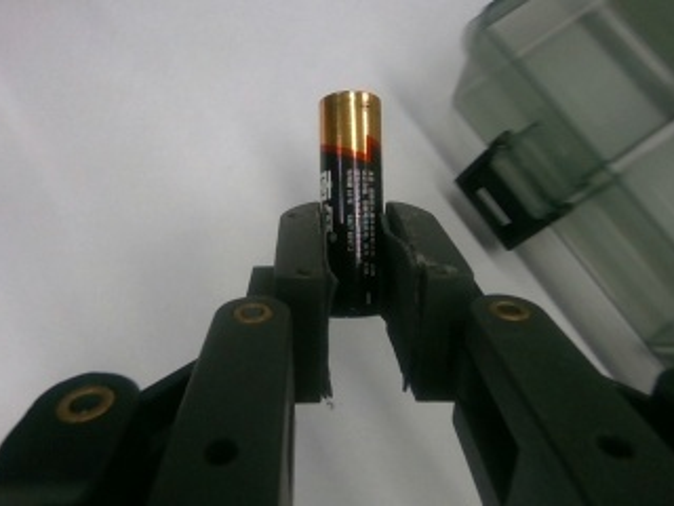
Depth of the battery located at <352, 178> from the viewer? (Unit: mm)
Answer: 104 millimetres.
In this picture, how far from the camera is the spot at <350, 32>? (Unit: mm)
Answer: 157 millimetres.
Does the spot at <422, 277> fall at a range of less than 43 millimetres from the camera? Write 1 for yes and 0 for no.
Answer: 0
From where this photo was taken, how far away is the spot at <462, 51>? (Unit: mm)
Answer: 154 millimetres.
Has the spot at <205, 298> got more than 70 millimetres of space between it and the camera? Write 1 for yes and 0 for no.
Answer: 1
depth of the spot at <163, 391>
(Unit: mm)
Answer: 67 millimetres.
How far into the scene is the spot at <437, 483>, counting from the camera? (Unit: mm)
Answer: 130 millimetres.
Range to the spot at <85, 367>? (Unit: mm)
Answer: 139 millimetres.
